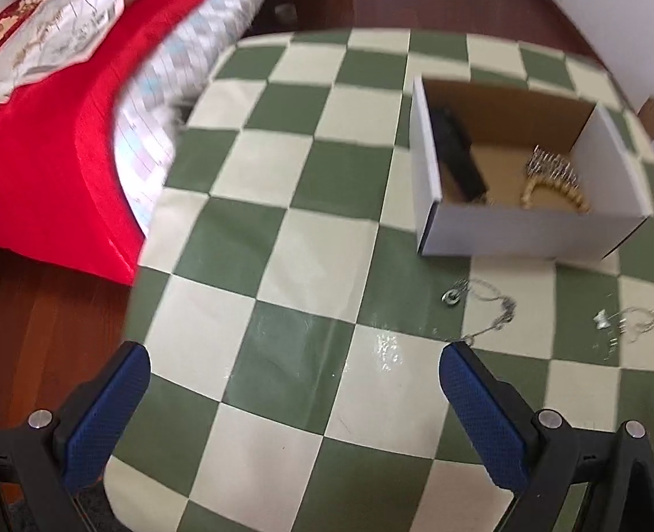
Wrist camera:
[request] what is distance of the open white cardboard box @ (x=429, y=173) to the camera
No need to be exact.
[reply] 21 centimeters
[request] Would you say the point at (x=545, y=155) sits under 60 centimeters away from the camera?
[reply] yes
